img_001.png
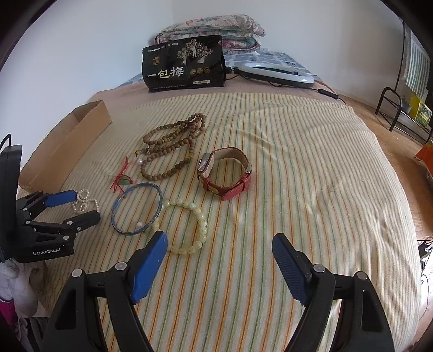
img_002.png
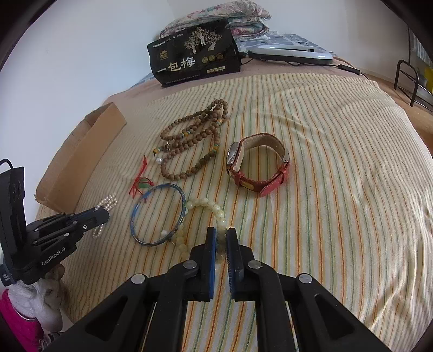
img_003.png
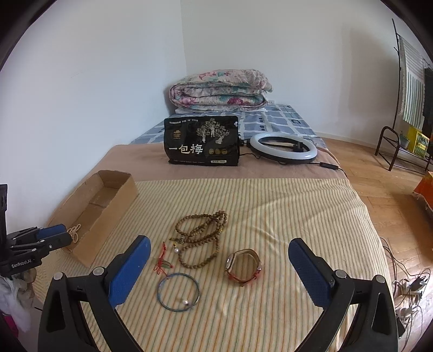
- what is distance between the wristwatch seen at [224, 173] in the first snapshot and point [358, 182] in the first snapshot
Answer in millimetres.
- About 188 mm, straight-line.
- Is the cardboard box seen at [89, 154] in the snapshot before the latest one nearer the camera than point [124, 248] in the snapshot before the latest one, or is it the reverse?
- Point [124, 248] in the snapshot before the latest one is closer to the camera.
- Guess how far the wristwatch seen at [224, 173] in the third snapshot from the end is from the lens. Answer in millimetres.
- It's roughly 194 mm from the lens.
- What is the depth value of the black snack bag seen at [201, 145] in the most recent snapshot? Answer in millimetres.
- I'd say 486 mm.
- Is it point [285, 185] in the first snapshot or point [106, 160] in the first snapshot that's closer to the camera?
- The closer one is point [285, 185] in the first snapshot.
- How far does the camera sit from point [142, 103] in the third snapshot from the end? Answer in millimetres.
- It's about 359 mm away.
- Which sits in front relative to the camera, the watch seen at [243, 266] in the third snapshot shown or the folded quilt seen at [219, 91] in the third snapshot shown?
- It looks like the watch is nearer.
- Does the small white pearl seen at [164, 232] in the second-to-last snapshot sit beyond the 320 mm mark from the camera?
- No
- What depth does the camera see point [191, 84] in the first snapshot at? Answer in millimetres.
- Close to 381 mm.
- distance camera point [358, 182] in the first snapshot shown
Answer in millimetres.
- About 170 mm from the camera.
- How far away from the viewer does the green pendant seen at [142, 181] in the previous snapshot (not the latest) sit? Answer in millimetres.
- 188 mm or so.
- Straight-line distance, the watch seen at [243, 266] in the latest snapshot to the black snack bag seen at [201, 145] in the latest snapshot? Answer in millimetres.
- It's about 360 mm.
